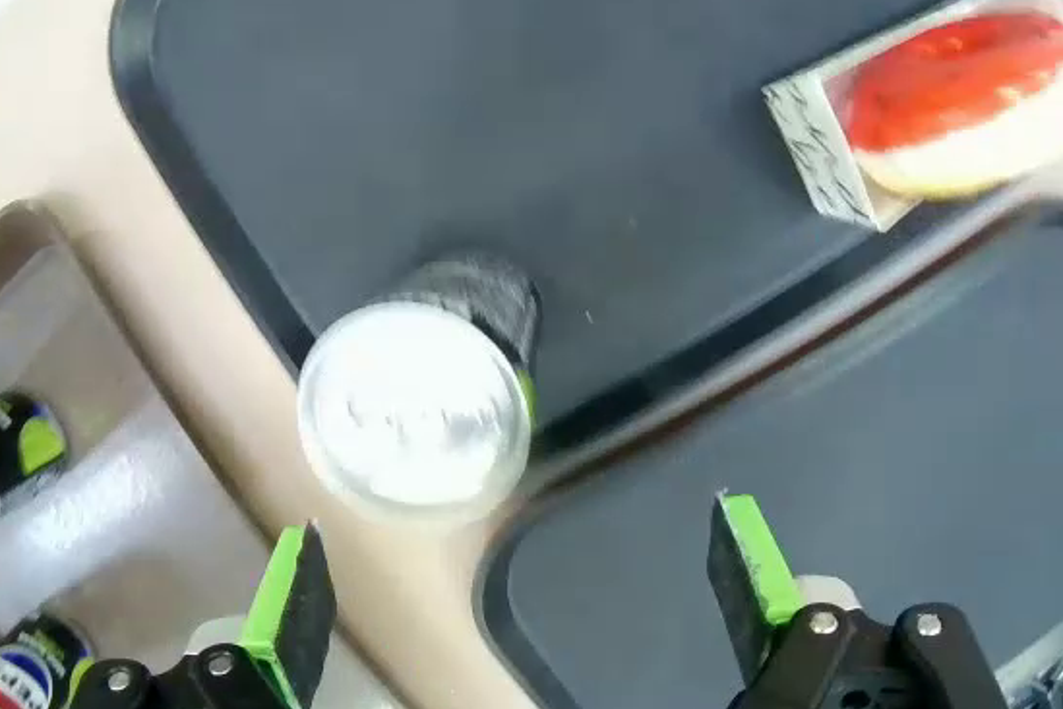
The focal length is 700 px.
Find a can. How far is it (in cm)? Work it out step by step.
Pixel: (415, 386)
Edges: (303, 375), (531, 389)
Apparent size = √((531 − 303)² + (389 − 375)²) = 228 px
True size ≈ 5.0 cm
Depth = focal length × true size / apparent size = 700 × 5.0 / 228 = 15.4 cm
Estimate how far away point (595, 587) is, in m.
0.294
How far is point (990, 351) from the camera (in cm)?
24.9
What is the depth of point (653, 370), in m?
0.266
